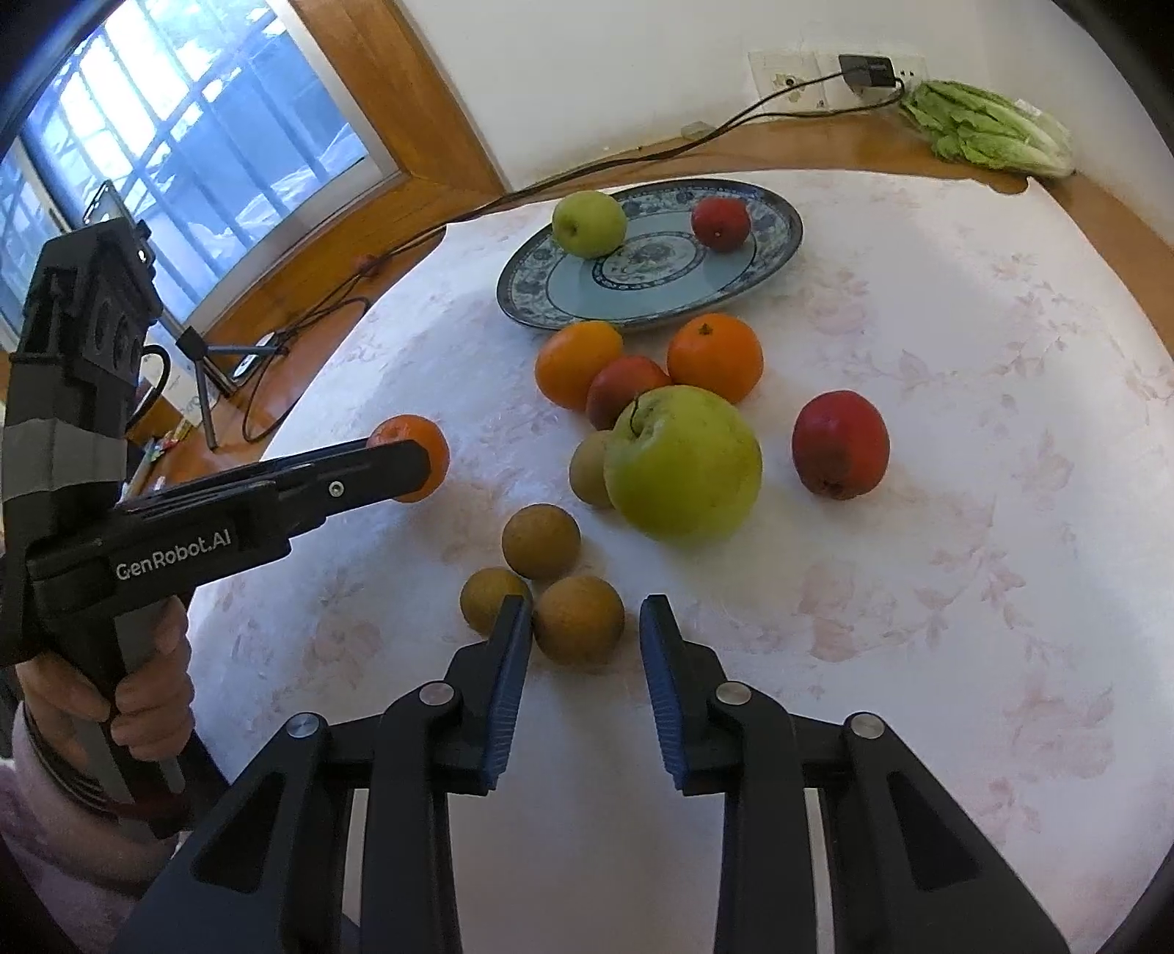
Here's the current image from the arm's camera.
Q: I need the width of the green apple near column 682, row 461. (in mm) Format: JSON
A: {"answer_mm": 42}
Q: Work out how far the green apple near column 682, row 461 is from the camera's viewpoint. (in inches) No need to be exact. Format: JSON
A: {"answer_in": 4}
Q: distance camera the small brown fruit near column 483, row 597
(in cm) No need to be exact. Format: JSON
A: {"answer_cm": 13}
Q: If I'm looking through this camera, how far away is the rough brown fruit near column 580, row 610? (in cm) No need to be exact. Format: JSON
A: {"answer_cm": 12}
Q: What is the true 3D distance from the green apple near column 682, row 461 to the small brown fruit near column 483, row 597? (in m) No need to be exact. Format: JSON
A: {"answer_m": 0.07}
